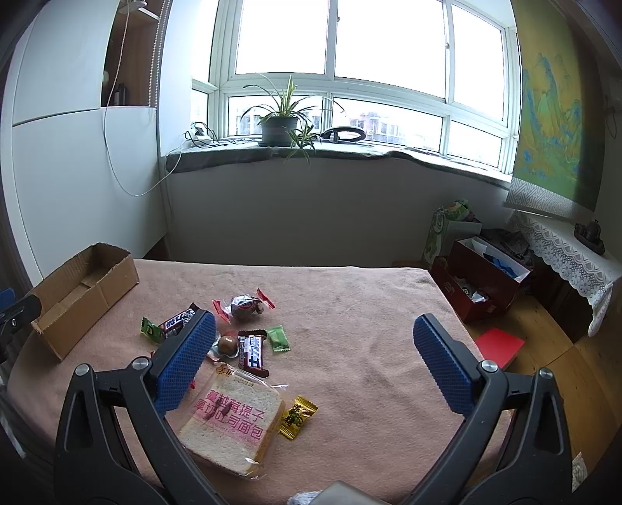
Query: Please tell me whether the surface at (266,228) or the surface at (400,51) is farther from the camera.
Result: surface at (400,51)
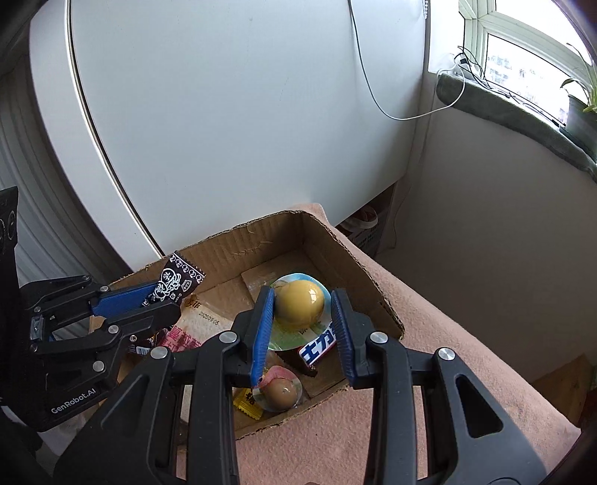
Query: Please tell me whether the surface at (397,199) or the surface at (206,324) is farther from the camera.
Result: surface at (397,199)
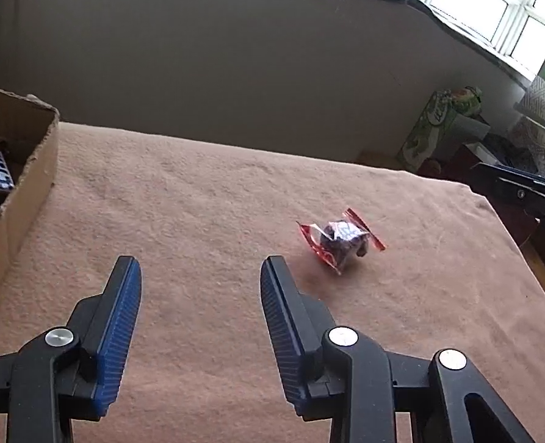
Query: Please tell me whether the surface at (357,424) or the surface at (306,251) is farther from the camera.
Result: surface at (306,251)
